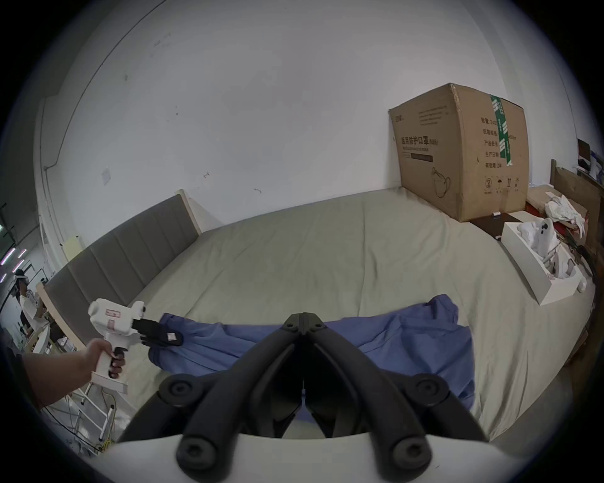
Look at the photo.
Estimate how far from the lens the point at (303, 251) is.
about 0.597 metres
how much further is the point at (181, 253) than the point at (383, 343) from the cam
about 0.724 metres
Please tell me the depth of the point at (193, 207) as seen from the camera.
about 1.204 metres
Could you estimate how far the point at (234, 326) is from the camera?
about 0.367 metres
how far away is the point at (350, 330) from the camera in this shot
about 0.285 metres
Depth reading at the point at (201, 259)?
about 0.780 metres
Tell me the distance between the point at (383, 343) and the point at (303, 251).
about 0.398 metres
